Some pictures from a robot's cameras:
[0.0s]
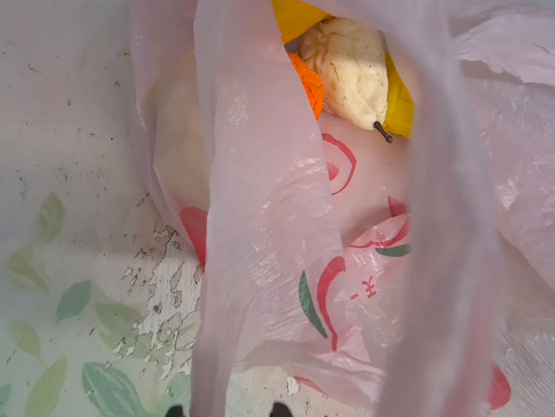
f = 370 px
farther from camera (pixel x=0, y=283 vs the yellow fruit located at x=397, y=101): yellow fruit located at x=397, y=101
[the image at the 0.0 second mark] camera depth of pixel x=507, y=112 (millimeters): 210
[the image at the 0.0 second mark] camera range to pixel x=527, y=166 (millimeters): 217
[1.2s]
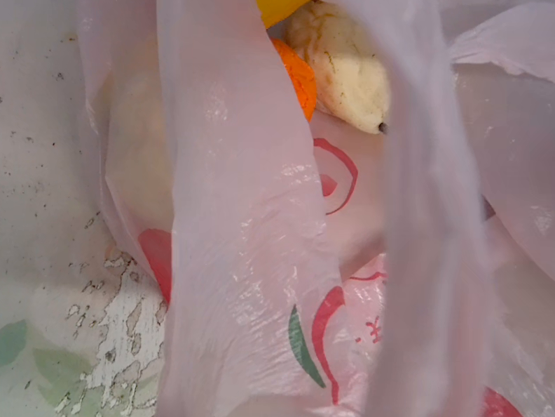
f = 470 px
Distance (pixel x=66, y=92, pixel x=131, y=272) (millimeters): 112
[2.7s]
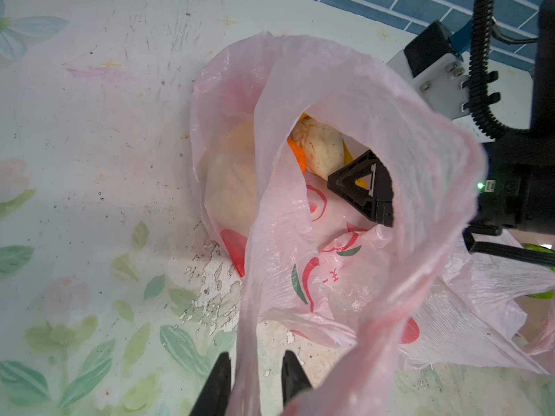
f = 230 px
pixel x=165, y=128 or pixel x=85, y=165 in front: pixel x=85, y=165
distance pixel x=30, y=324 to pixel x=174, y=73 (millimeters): 320
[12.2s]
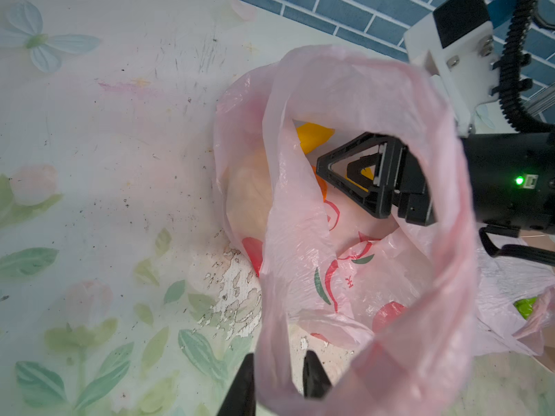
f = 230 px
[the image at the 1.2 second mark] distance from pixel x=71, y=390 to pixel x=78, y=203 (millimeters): 94
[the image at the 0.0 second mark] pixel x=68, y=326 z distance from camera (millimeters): 215
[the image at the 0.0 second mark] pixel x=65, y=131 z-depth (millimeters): 243
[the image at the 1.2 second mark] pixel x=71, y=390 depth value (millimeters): 226
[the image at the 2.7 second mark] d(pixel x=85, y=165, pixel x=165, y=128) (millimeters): 100
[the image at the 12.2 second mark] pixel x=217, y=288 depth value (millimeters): 261
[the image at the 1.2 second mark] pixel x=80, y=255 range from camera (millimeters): 247
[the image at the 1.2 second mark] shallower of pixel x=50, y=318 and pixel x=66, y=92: pixel x=50, y=318
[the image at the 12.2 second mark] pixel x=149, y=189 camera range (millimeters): 286
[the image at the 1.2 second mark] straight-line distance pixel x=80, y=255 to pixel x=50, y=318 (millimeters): 36
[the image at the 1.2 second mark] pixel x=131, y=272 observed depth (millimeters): 255
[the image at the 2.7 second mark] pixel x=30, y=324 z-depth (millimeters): 183
